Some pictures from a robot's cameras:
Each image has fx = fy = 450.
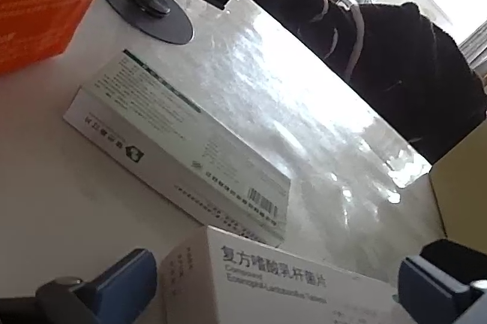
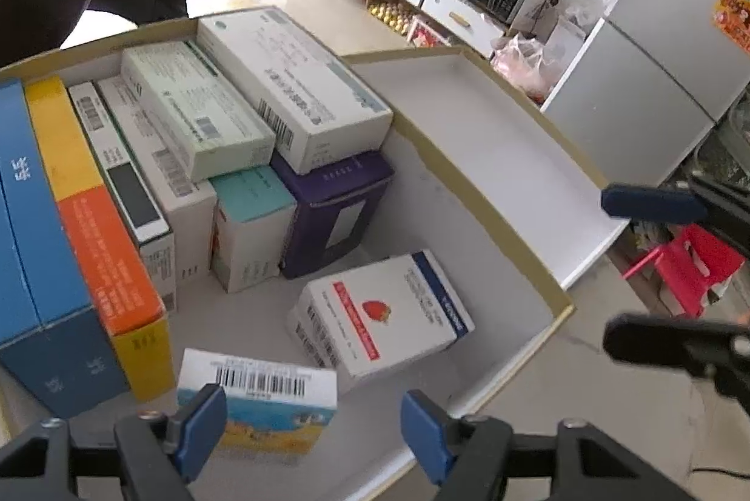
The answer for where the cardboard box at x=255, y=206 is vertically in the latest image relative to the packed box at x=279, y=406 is up.
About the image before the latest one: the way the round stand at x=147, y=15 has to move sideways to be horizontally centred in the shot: right.
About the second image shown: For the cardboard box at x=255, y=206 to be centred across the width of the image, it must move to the right.
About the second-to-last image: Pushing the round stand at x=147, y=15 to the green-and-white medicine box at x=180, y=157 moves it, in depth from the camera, closer
